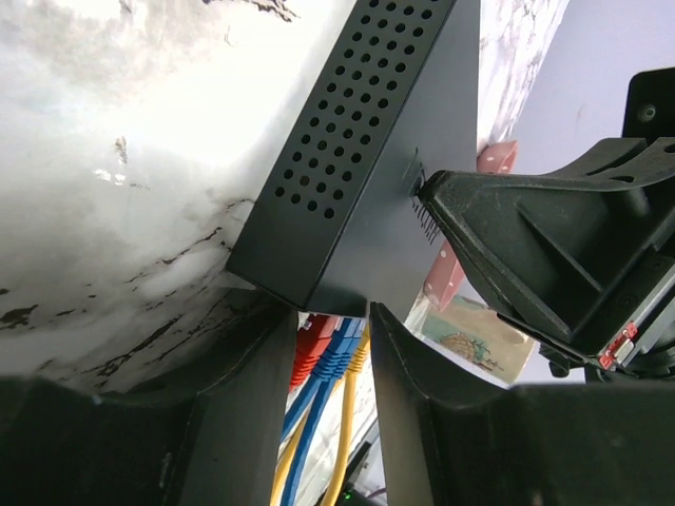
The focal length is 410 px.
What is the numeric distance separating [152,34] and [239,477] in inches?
3.15

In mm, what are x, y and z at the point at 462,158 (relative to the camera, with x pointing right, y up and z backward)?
(53, 43, -178)

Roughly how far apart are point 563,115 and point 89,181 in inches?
25.63

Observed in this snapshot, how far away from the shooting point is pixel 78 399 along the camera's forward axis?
0.114ft

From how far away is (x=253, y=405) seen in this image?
89 millimetres

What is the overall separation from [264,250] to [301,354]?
0.06 meters

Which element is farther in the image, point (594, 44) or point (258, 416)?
point (594, 44)

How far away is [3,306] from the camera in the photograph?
0.200ft

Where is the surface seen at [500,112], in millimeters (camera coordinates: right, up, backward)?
(155, 141, -396)

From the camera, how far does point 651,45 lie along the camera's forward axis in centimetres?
52.2

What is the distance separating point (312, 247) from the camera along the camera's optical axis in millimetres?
102

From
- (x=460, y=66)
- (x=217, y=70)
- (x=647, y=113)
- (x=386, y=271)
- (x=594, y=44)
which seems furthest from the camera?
(x=594, y=44)

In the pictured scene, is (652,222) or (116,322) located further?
(652,222)

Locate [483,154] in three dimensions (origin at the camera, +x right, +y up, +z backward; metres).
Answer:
(0.135, 0.097, -0.387)

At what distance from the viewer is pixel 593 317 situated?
0.512ft

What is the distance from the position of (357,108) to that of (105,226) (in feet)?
0.21

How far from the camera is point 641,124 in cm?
21.1

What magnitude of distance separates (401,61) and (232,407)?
0.09m

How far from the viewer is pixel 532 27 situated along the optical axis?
35.2cm

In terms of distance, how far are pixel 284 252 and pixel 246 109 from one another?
0.04 m

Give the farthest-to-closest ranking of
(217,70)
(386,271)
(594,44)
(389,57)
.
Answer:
(594,44) > (386,271) > (389,57) > (217,70)

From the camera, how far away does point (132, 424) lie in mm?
42

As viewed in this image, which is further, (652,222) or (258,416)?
(652,222)
